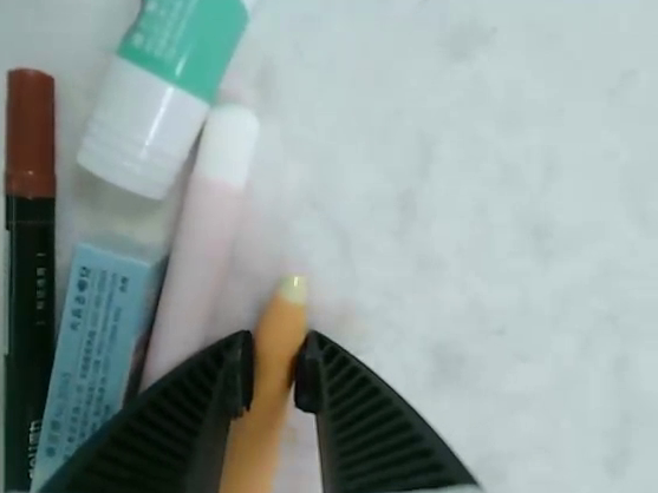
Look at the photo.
The camera's distance to the glue stick at (167, 81) comes out to 11.6 centimetres.
Based on the photo, the length of the brown-capped black pen at (26, 277) is estimated at 10.5 centimetres.
The camera sees the pink pen at (203, 255) at a depth of 13.3 centimetres.
